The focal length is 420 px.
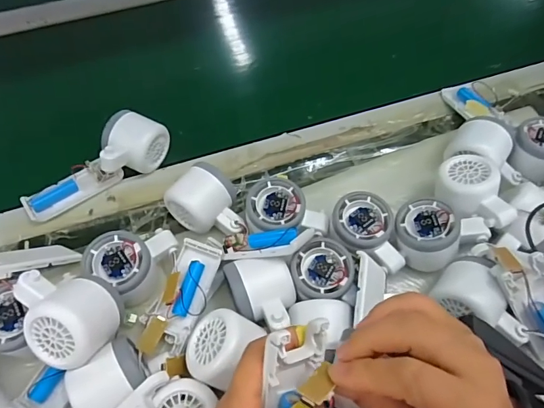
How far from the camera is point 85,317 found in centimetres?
31.8

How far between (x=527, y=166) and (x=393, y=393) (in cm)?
34.7

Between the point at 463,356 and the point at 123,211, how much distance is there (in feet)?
1.184

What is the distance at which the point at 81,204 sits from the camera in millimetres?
463

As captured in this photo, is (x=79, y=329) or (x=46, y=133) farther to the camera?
(x=46, y=133)

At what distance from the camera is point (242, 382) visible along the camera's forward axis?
23.8 centimetres

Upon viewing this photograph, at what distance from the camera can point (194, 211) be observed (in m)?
0.411

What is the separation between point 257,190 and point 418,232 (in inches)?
6.27

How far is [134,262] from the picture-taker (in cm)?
37.5

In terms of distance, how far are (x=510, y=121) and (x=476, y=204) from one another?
135mm

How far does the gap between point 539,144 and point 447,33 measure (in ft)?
0.877

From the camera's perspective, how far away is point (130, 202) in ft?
1.541

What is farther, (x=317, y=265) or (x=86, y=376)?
(x=317, y=265)

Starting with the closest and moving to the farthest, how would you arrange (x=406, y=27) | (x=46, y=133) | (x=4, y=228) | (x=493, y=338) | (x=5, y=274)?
1. (x=493, y=338)
2. (x=5, y=274)
3. (x=4, y=228)
4. (x=406, y=27)
5. (x=46, y=133)

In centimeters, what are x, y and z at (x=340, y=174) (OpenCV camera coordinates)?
(7.9, -3.4, 48.8)

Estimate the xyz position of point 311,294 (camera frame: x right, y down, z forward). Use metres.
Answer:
(0.034, 0.080, 0.372)

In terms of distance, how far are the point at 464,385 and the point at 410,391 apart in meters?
0.028

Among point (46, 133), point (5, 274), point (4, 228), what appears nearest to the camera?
point (5, 274)

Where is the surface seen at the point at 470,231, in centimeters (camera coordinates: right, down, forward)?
(19.1, 2.7, 40.7)

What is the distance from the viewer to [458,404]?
0.680ft

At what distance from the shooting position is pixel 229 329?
0.324 metres

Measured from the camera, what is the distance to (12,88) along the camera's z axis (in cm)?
74.5

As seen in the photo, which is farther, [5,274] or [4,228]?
[4,228]
